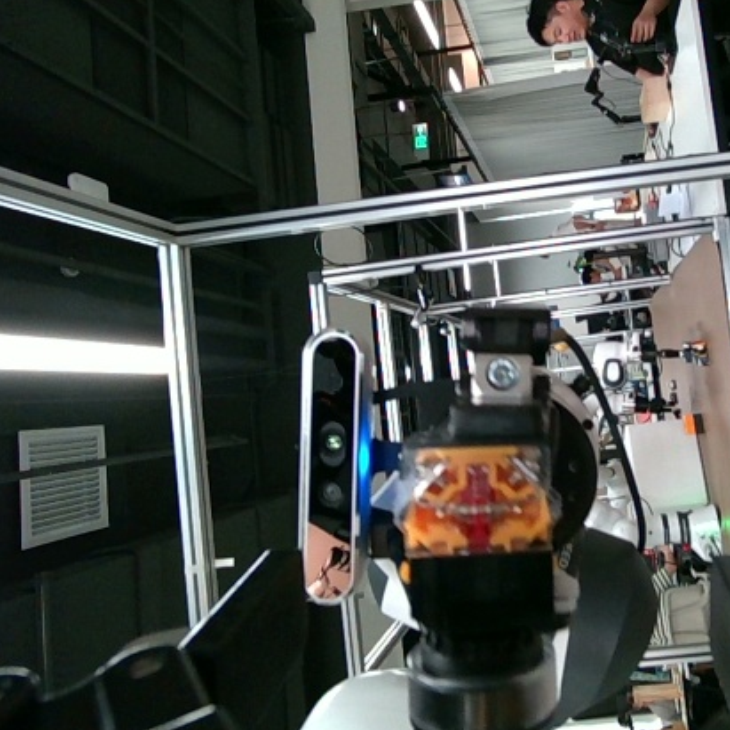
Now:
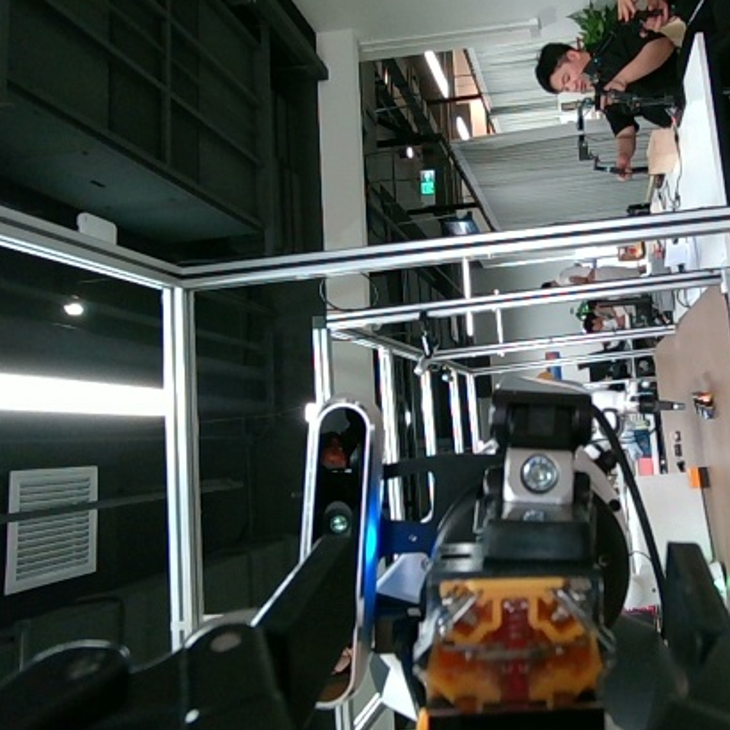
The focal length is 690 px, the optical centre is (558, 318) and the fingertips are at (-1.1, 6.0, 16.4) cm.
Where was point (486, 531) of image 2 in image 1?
[455, 414]
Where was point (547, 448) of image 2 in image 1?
[510, 352]
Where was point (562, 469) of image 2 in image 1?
[522, 370]
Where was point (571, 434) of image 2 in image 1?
[532, 343]
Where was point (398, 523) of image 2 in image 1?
[389, 443]
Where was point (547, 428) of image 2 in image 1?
[512, 338]
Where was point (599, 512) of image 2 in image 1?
[561, 420]
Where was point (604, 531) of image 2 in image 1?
[571, 439]
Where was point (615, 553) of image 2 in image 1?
[583, 461]
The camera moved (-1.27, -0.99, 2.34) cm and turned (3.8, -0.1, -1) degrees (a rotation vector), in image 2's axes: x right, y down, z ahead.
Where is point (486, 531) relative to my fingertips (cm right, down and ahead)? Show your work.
Same point in image 1: (455, 414)
Lens distortion: small
Without the rotation = (455, 414) rotated by (-3.8, 0.1, 1) degrees = (453, 459)
Disparity in y = 459 - 531 = -72 px
Pixels from centre = 459 - 318 = 141 px
Depth = (focal length * move down - pixels from centre * move ahead) / disparity = (690 * (-0.99) - 141 * 2.34) / (-72) = (-683.1 - 329.94) / (-72) = -1013.04 / (-72) = 14.1 cm
Right of the camera = (x - centre x) * depth / focal length = (486 - 558) * 14.1 / 690 = -1.5 cm
Down from the camera = (y - centre y) * depth / focal length = (531 - 318) * 14.1 / 690 = 4.4 cm
Offset = (right, down, depth) - fingertips = (-1.5, 4.4, 14.1) - (-1.1, 6.0, 16.4) = (-0.4, -1.6, -2.3) cm
Would closing now pinch that exact spot? no
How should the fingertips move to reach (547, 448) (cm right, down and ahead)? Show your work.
Same point in image 1: (510, 352)
Lens distortion: small
Without the rotation = (510, 352) rotated by (-3.8, 0.1, 1) degrees = (510, 397)
Disparity in y = 397 - 448 = -51 px
Pixels from centre = 397 - 318 = 79 px
Depth = (focal length * move down - pixels from centre * move ahead) / disparity = (690 * (-0.99) - 79 * 2.34) / (-51) = (-683.1 - 184.86) / (-51) = -867.96 / (-51) = 17.0 cm
Right of the camera = (x - centre x) * depth / focal length = (547 - 558) * 17.0 / 690 = -0.3 cm
Down from the camera = (y - centre y) * depth / focal length = (448 - 318) * 17.0 / 690 = 3.2 cm
Offset = (right, down, depth) - fingertips = (-0.3, 3.2, 17.0) - (-1.1, 6.0, 16.4) = (0.8, -2.8, 0.6) cm
Would closing now pinch that exact spot? no
